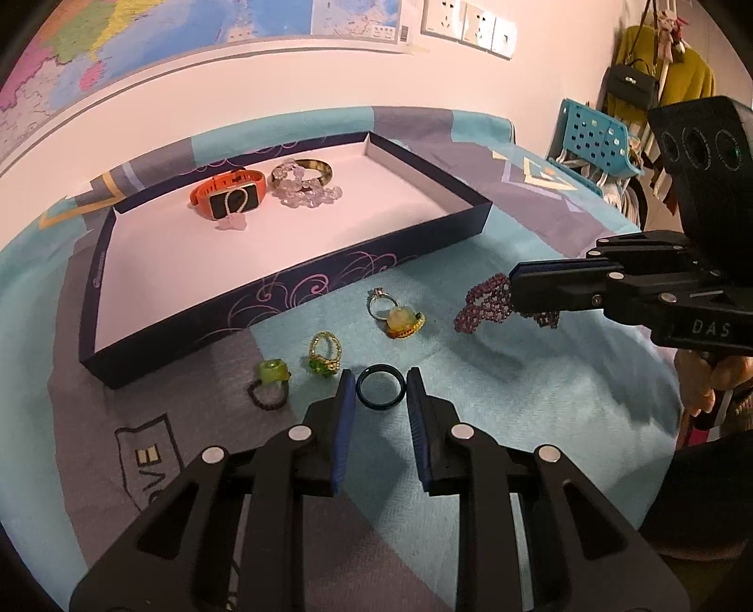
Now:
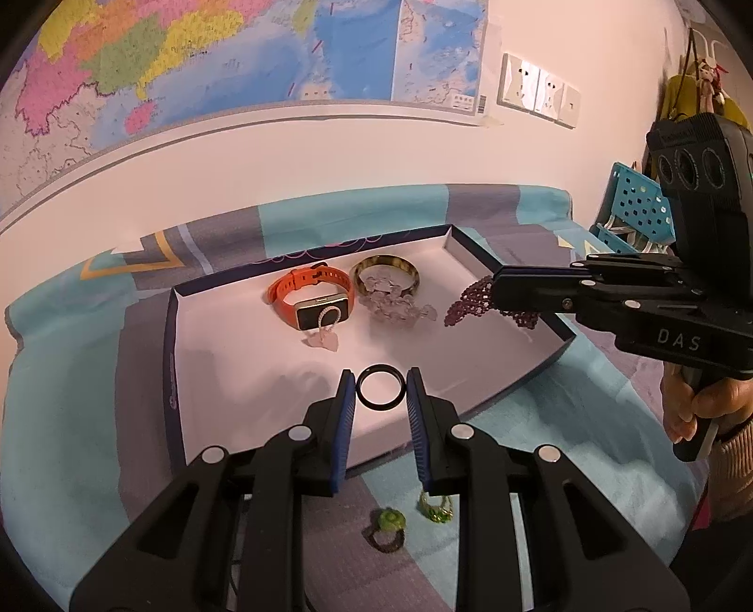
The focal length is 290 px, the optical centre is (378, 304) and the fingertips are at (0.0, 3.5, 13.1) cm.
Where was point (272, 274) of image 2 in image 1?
[197, 183]
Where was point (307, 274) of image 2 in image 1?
[227, 179]
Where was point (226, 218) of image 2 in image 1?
[163, 150]
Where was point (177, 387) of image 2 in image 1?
[103, 273]
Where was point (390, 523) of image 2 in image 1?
[268, 369]
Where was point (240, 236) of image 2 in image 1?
[175, 163]
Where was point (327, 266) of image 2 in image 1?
[245, 169]
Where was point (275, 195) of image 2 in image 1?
[207, 125]
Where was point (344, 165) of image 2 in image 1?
[269, 93]
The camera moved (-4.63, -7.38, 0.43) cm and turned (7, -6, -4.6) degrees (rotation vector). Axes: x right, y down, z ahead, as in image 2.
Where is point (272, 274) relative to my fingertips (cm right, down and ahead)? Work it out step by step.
In image 1: (197, 183)
Lens distortion: too large to triangulate
Depth ≈ 24.7 cm
Right of the camera ≈ -9.5 cm
Down from the camera ≈ -2.7 cm
From the fingertips = (right, down, depth) - fingertips = (-9.5, -2.7, 24.7) - (0.0, 3.5, 13.1) = (-9.5, -6.2, 11.6) cm
Is that point where the fingertips would close? no
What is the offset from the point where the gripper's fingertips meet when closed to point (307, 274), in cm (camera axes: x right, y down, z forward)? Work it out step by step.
In image 1: (227, 179)
Lens distortion: too large to triangulate
Depth ≈ 25.3 cm
Right of the camera ≈ -6.4 cm
Down from the camera ≈ -2.7 cm
From the fingertips = (right, down, depth) - fingertips = (-6.4, -2.7, 25.3) - (0.0, 3.5, 13.1) = (-6.4, -6.2, 12.2) cm
Is that point where the fingertips would close? no
